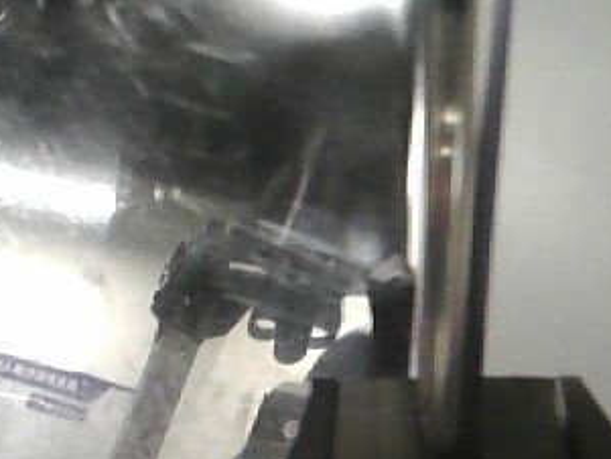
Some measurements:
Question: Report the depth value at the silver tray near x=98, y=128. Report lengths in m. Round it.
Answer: Around 0.18 m

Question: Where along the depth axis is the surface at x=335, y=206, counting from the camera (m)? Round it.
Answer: Around 0.17 m

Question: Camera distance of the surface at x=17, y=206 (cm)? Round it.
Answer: Around 18 cm

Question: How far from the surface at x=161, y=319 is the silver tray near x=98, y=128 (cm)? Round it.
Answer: Around 4 cm

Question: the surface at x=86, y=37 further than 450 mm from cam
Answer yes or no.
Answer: No

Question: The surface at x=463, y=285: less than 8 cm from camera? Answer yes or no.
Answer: No

